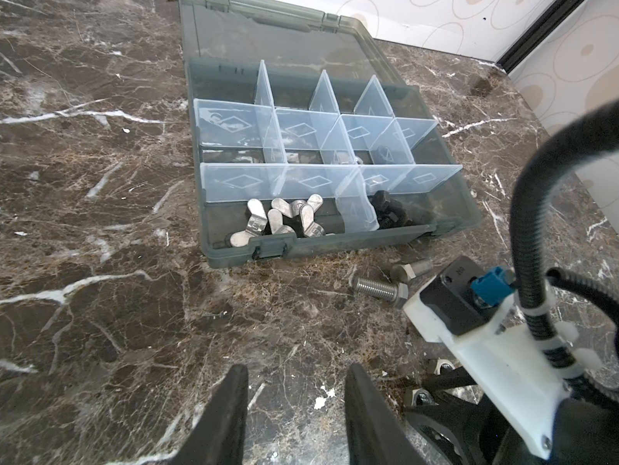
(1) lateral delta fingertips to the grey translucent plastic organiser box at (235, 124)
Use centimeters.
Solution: Left 6.0 centimetres.
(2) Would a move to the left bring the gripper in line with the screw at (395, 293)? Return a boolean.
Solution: False
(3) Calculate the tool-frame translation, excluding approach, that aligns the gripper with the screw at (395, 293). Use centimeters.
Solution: Right 9.8 centimetres; down 7.8 centimetres.
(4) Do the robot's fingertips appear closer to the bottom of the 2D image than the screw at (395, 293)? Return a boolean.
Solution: True.
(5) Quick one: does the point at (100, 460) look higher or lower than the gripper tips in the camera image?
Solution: Lower.
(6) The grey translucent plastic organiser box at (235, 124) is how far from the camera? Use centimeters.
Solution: 25.9 centimetres.
